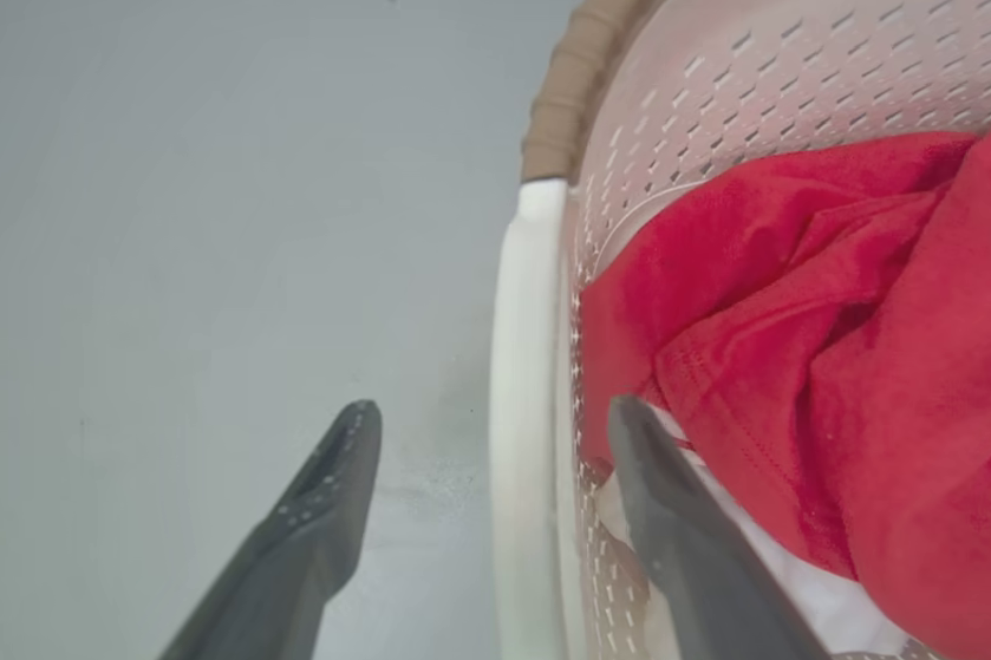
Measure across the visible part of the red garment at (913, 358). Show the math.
True size ≈ 18.0 cm
Edge pixels: (891, 138), (944, 653)
Apparent size = √((944 - 891)² + (653 - 138)²) = 518 px
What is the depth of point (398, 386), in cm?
26.5
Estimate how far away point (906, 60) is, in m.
0.167
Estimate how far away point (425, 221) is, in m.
0.270
